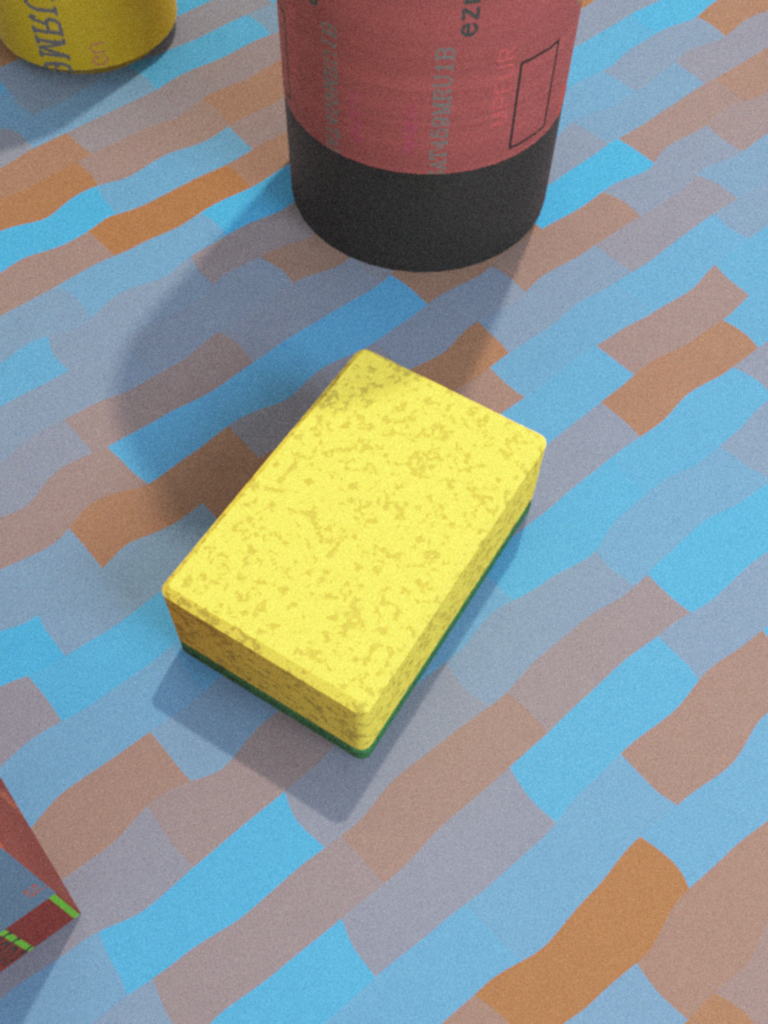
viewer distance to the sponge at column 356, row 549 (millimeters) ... 244
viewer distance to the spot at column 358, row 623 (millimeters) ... 234
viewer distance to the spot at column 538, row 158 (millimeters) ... 320
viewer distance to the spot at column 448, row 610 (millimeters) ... 252
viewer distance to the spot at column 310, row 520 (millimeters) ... 248
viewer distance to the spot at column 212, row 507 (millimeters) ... 290
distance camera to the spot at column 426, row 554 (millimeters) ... 244
